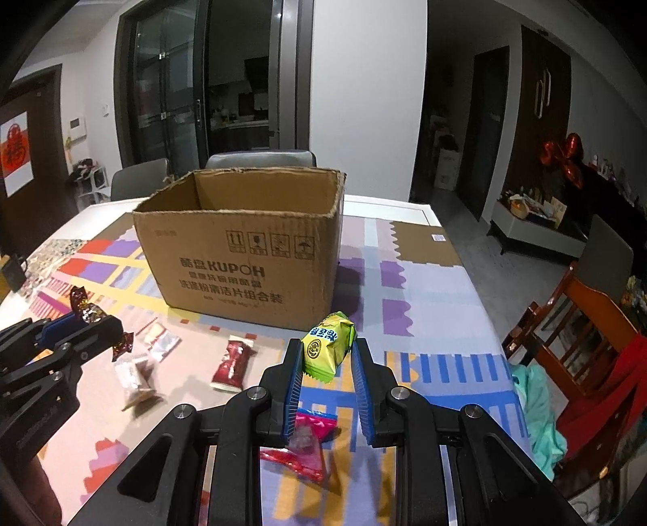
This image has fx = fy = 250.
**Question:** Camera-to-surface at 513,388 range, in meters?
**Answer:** 0.21 m

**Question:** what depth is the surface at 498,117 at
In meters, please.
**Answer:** 1.69 m

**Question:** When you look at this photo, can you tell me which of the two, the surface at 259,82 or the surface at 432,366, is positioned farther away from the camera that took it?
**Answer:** the surface at 259,82

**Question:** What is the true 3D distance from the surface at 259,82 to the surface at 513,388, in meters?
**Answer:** 3.92 m

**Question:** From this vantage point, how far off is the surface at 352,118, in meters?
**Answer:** 1.10 m

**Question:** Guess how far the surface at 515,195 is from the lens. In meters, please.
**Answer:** 1.62 m

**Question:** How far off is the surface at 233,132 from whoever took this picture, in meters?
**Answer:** 2.85 m

